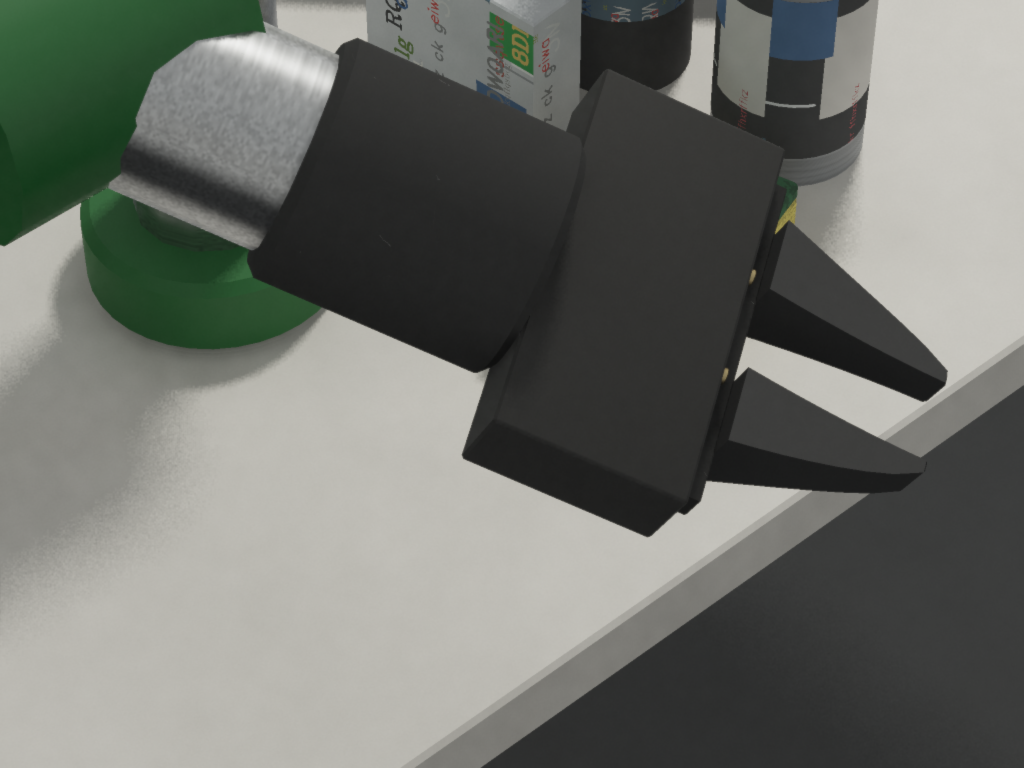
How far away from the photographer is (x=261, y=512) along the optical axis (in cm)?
112.7

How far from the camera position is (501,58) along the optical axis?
1230mm

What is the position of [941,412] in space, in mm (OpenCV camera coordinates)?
(163, 11, 1173)

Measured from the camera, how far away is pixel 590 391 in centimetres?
85.3

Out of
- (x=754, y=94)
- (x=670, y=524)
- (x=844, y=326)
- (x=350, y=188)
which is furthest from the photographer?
(x=754, y=94)

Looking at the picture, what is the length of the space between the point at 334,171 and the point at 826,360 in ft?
0.55

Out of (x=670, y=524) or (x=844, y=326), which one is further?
(x=670, y=524)

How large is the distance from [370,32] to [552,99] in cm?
9.1

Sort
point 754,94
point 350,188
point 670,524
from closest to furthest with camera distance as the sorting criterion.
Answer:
point 350,188, point 670,524, point 754,94

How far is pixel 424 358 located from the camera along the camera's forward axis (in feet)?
3.87

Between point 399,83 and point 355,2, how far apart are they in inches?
19.23

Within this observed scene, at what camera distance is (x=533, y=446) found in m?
0.84

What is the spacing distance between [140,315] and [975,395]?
12.59 inches

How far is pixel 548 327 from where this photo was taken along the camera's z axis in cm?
85.6

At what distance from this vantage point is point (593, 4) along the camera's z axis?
1253 millimetres

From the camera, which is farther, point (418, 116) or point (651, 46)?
point (651, 46)

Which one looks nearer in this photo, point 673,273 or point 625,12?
point 673,273

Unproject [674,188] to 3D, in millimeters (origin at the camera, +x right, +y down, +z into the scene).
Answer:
(47, -56, 889)

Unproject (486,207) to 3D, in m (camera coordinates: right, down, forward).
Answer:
(-0.007, -0.048, 0.840)

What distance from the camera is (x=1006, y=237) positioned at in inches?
48.29

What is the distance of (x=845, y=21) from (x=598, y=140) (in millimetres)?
328

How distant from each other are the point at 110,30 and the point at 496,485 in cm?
35.6

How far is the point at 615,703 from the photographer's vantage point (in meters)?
1.90
